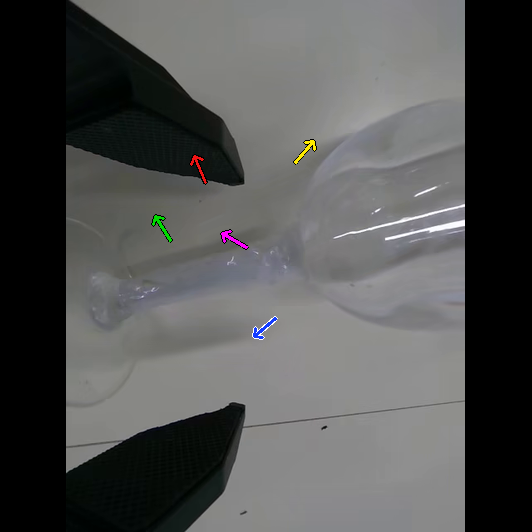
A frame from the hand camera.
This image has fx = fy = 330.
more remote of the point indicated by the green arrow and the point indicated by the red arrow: point indicated by the green arrow
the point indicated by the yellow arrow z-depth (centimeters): 12.5
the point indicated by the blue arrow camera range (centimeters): 16.5
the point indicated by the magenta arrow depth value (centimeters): 13.5
